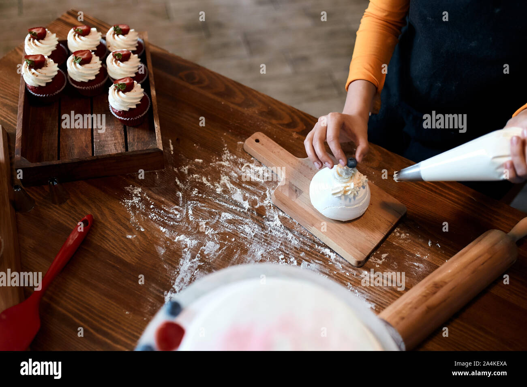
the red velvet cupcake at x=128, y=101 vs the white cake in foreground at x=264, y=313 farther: the red velvet cupcake
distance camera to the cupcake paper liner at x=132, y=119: 85.5 cm
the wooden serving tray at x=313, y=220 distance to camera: 78.2 cm
